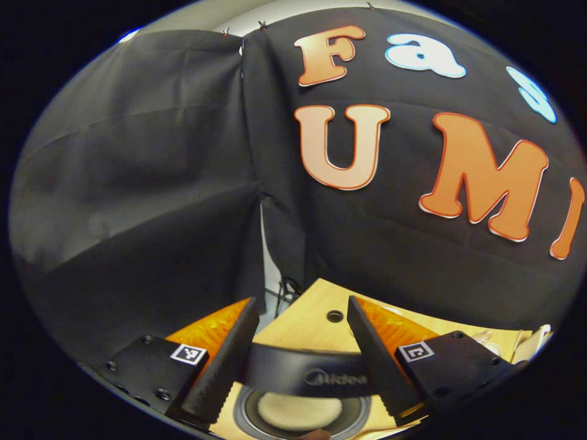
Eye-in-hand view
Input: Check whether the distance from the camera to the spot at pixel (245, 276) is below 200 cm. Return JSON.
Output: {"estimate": true}
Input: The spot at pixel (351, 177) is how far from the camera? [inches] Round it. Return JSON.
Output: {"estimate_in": 21}
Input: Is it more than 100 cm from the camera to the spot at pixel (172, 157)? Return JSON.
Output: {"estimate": false}
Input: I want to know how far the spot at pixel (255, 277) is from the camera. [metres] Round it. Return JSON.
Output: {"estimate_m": 1.06}
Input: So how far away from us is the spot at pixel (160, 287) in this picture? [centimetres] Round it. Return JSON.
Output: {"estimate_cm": 57}
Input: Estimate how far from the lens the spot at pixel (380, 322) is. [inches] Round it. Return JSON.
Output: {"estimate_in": 4}
